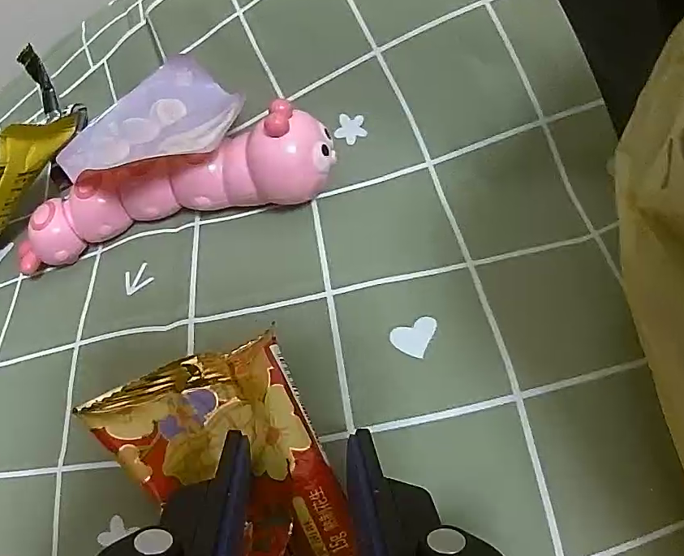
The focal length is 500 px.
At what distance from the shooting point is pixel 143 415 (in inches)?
4.23

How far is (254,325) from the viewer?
0.534 ft

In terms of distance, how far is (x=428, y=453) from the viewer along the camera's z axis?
12.8cm

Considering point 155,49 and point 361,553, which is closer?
point 361,553

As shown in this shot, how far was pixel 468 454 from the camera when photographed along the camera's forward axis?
0.126 meters

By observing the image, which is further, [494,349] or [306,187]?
[306,187]

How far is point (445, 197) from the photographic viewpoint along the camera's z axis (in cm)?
18.5

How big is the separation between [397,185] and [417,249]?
0.033 meters

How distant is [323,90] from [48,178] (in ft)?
0.491

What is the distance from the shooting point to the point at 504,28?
163 millimetres

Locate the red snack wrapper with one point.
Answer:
(275,494)

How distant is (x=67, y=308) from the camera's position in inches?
7.17

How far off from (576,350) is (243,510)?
10.5 cm

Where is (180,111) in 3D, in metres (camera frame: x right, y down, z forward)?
(-0.068, -0.073, 0.201)

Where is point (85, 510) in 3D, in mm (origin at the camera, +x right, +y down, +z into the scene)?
(-78, 70, 128)

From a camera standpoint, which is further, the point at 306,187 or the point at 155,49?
the point at 155,49

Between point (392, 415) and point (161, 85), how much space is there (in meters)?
0.172

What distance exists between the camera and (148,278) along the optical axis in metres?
0.184
